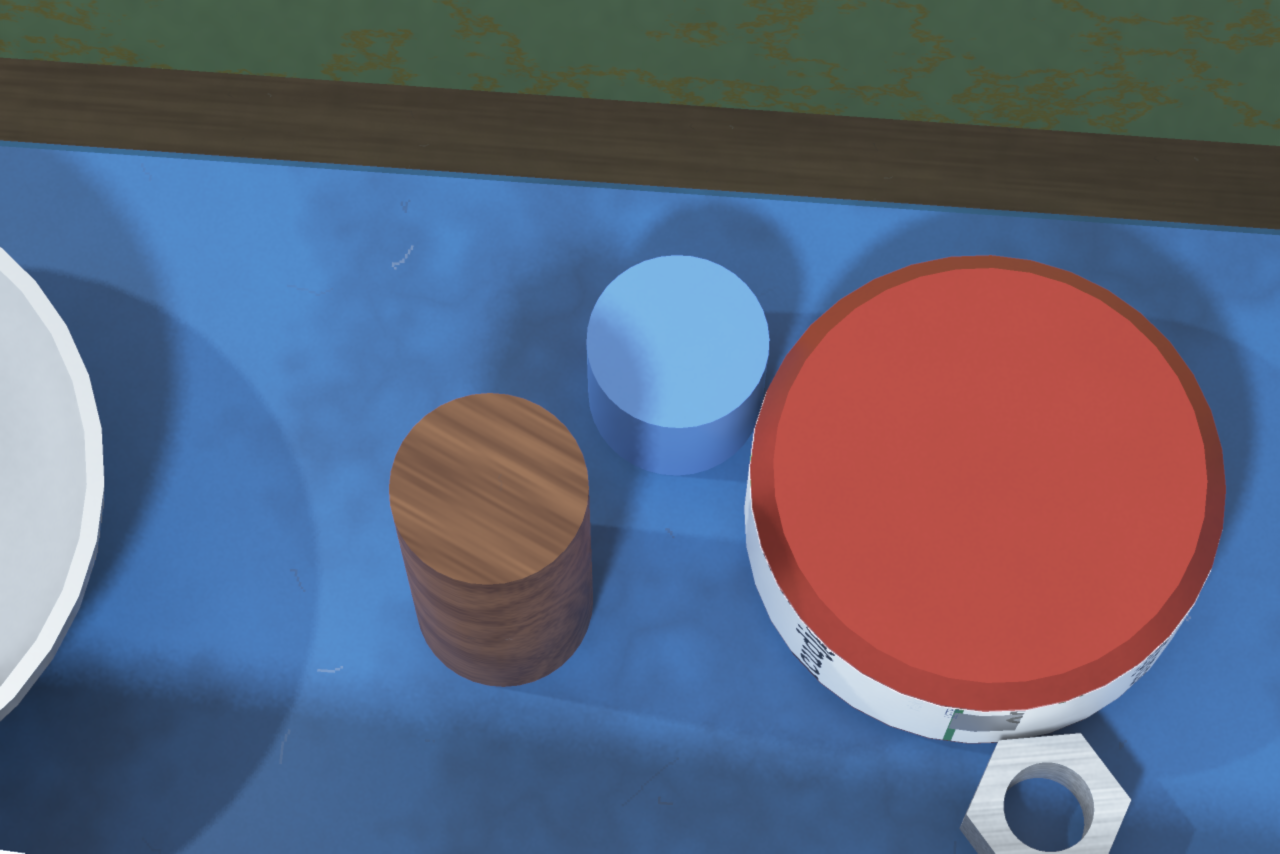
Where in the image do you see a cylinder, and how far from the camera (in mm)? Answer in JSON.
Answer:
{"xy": [495, 537], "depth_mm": 543}

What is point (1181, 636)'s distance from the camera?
61.3cm

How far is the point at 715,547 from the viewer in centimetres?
61.8

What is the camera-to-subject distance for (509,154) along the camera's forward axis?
1.462 meters

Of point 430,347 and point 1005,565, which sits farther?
point 430,347

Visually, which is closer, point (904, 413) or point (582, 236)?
point (904, 413)

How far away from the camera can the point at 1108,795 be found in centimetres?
59.0

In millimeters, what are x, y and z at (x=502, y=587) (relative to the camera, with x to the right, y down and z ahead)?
(-23, 26, 543)

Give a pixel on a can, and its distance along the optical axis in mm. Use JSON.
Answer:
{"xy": [982, 498], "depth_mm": 584}

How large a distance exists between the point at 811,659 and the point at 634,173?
0.876m

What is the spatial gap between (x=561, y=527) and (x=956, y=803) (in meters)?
0.106

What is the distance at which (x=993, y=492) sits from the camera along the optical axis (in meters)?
0.585

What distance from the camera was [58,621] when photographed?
564mm

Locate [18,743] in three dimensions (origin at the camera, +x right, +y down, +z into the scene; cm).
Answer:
(-11.4, 5.8, 60.6)

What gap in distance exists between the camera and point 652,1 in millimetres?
1370

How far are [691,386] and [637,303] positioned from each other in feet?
0.061

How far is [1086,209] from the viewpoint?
1.455m

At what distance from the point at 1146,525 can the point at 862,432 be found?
5.3 centimetres
